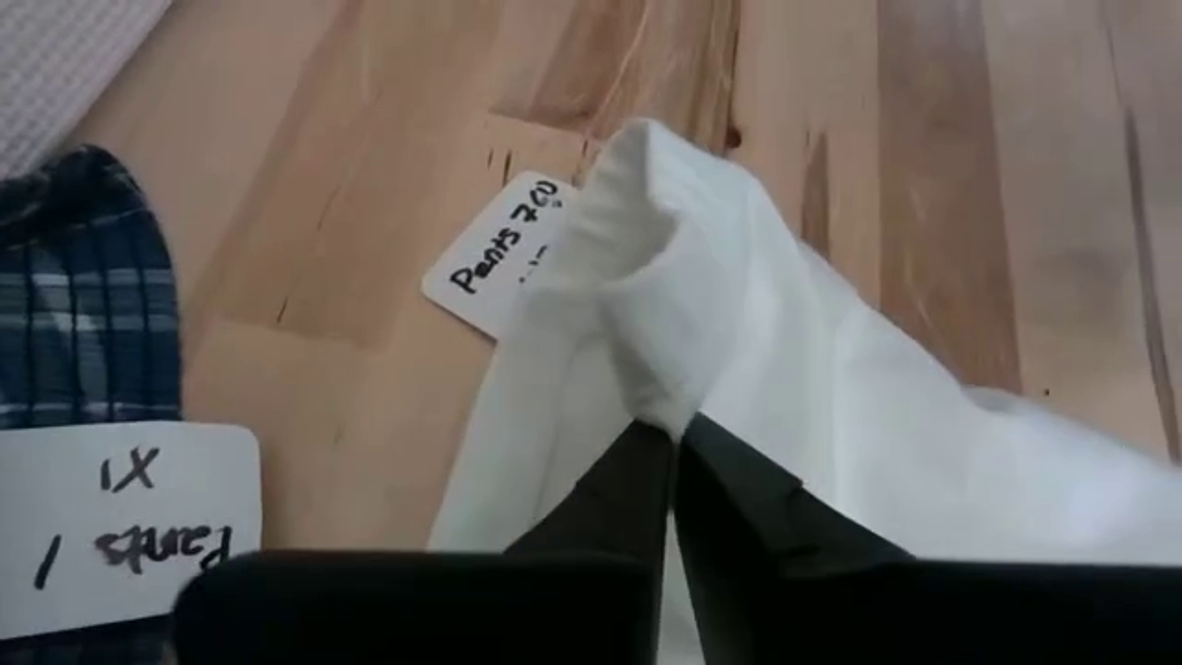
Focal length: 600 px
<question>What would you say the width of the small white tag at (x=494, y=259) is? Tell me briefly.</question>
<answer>That'd be about 0.9 in.</answer>
